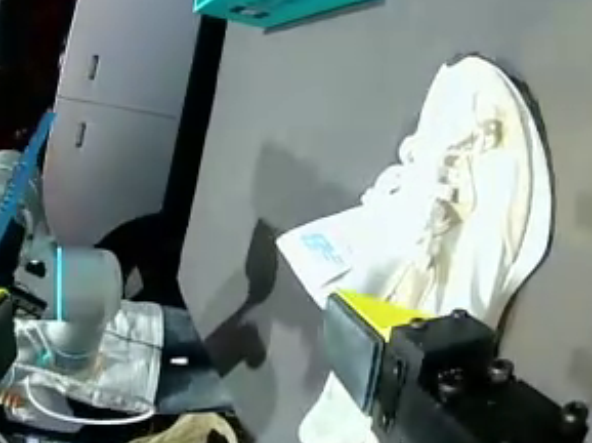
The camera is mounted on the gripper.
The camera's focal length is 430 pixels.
What's the distance to the spot at pixel (48, 64) from the camera position? Report lengths in centimetres.
214.4
does the camera sit more than 58 cm from the spot at pixel (39, 308)
no
Which one is less deep in the scene, the spot at pixel (236, 357) or the spot at pixel (222, 68)?
spot at pixel (236, 357)
what depth is the spot at pixel (23, 74) at
Report lengths in centimetres.
210.7
Is the spot at pixel (300, 25) located more distant from the camera compared to the spot at pixel (144, 60)?
no
how far between the spot at pixel (23, 74) and the spot at pixel (236, 357)
Report lengths in centimetres.
233.3
